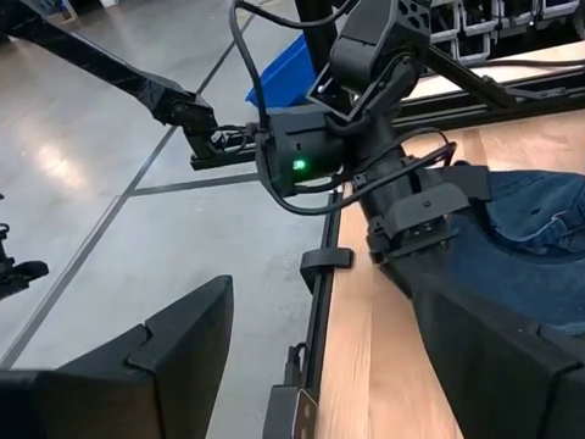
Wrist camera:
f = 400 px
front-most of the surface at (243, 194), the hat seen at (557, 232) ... The hat seen at (557, 232).
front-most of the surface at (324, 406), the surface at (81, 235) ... The surface at (324, 406).
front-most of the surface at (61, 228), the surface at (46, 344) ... The surface at (46, 344).
